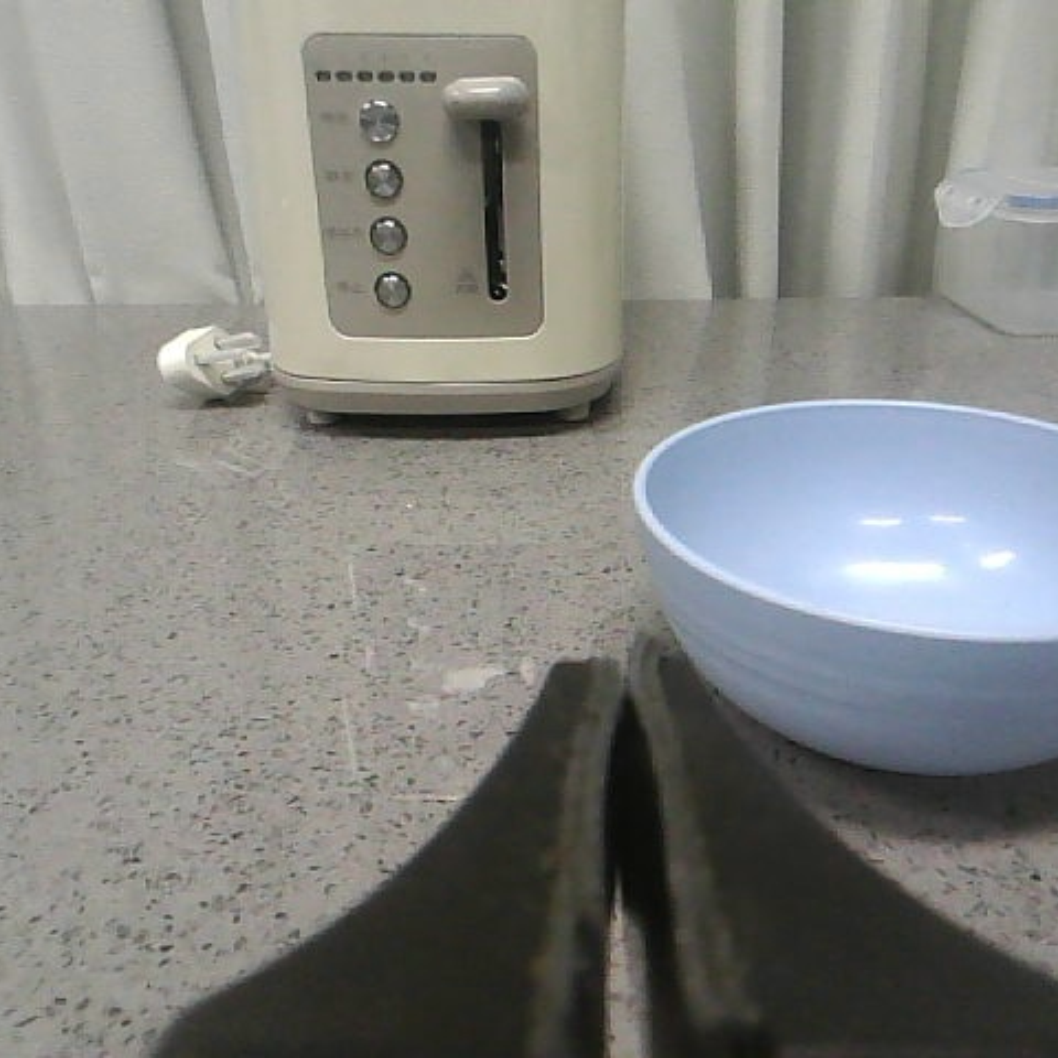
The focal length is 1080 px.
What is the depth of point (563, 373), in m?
0.438
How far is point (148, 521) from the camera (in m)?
0.375
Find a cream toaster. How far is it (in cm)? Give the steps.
Position in the image: (437, 203)
Opposite edges: (261, 210), (620, 210)
Size in pixels = 620 - 261 = 359 px
Real size ~ 13.8 cm
Depth = focal length * real size / size in pixels = 1080 * 13.8 / 359 = 41.5 cm
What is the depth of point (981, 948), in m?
0.066
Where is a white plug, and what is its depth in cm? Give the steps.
Position in the image: (210, 360)
Opposite edges: (213, 327), (213, 400)
Size in pixels = 400 - 327 = 73 px
Real size ~ 3.3 cm
Depth = focal length * real size / size in pixels = 1080 * 3.3 / 73 = 48.8 cm
